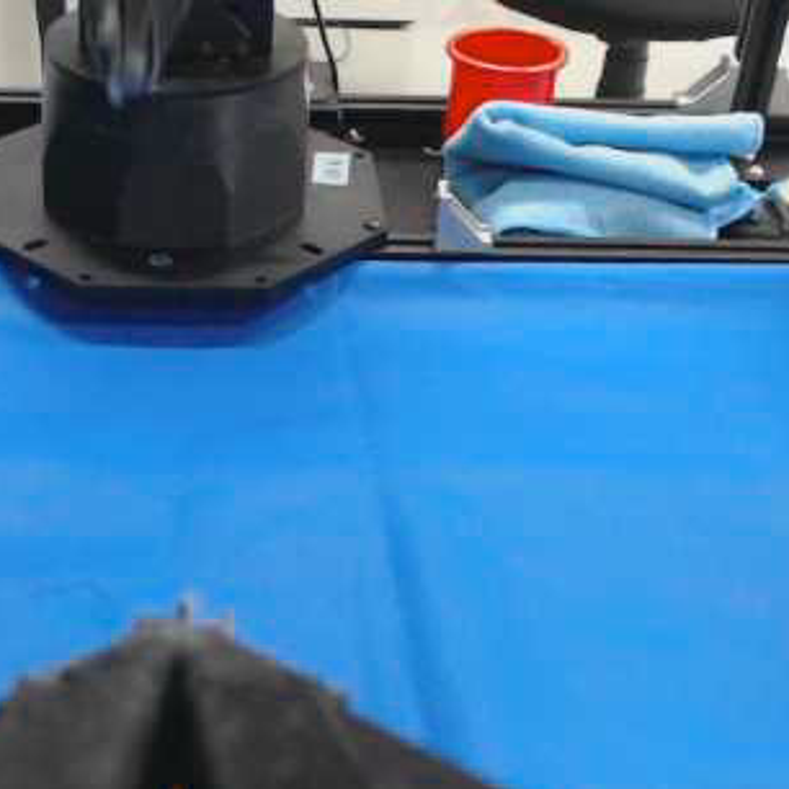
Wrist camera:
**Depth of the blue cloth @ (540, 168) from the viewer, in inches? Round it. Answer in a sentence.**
Relative to the camera, the blue cloth @ (540, 168) sits at a depth of 35 inches.

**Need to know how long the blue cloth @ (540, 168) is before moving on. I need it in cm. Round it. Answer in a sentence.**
In the real world, the longest dimension of the blue cloth @ (540, 168) is about 16 centimeters.

